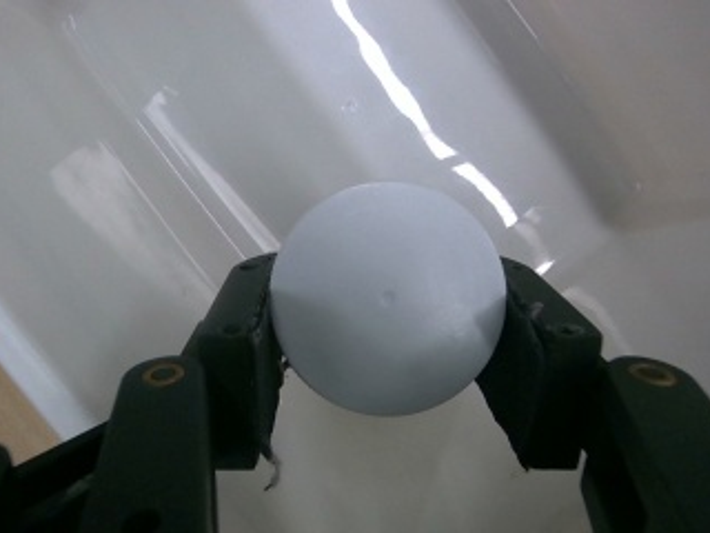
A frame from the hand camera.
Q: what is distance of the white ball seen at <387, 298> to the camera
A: 3.4 in
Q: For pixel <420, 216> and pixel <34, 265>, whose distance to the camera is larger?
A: Pixel <34, 265>
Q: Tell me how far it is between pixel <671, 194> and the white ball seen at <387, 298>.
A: 6.8 in
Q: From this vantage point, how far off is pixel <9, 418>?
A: 8.5 in
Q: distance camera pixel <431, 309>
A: 3.4 in
